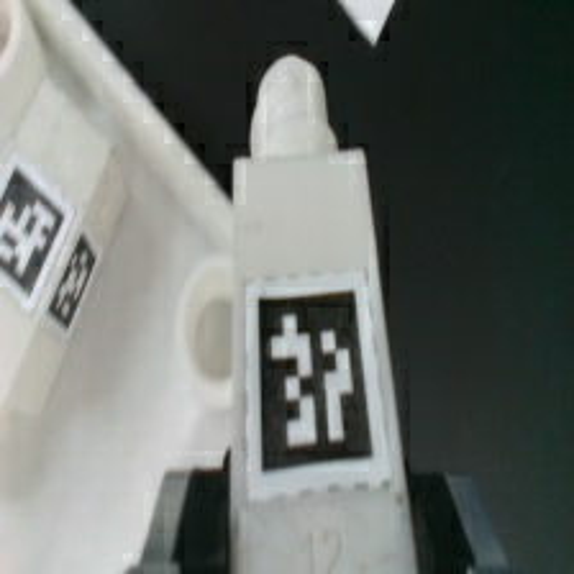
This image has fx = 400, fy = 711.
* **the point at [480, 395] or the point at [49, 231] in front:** point at [49, 231]
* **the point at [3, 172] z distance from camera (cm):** 14
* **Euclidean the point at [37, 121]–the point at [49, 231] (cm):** 3
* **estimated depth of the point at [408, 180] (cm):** 21
